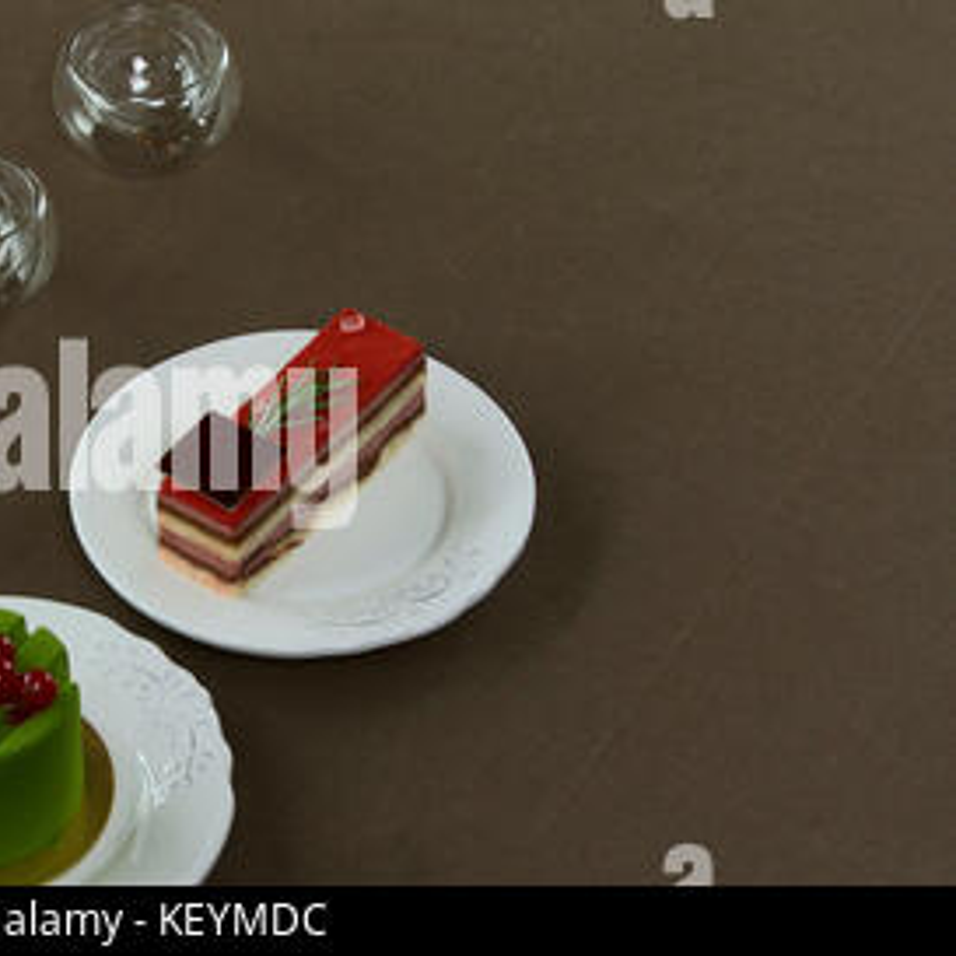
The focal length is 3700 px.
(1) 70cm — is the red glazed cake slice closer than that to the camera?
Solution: No.
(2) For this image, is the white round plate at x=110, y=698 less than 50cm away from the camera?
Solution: No.
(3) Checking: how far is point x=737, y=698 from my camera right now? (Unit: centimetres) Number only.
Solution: 126
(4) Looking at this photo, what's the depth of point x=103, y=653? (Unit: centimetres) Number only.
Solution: 125
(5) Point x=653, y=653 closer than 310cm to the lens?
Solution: Yes.
